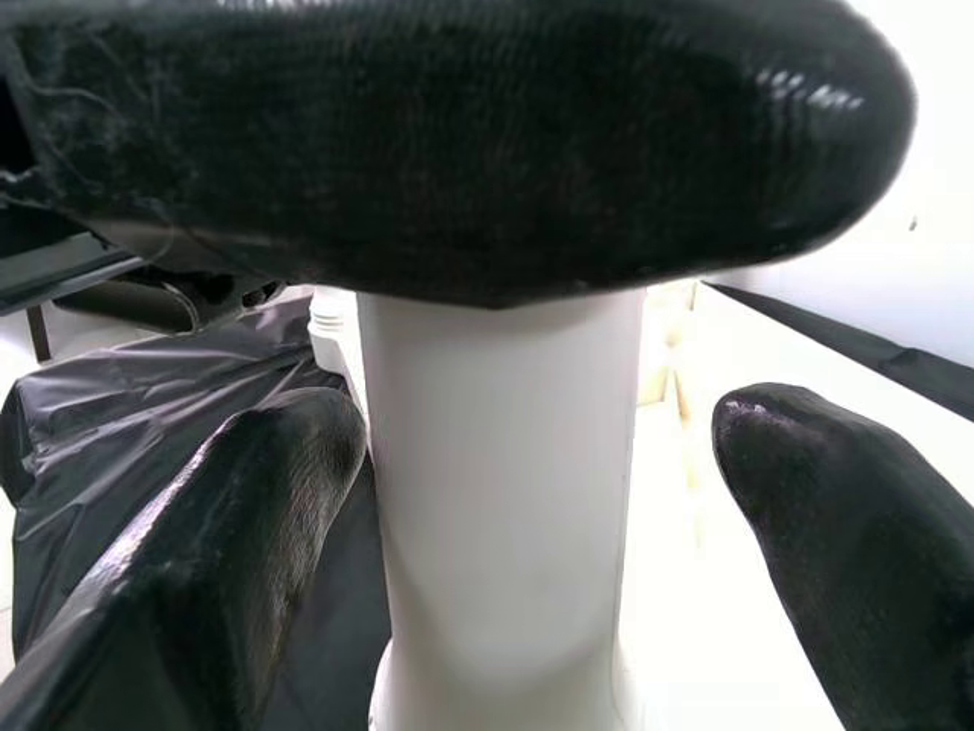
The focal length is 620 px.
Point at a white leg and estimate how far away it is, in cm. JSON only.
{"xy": [502, 410], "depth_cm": 7.7}
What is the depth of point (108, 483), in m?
0.414
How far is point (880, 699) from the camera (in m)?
0.064
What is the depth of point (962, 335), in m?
0.471
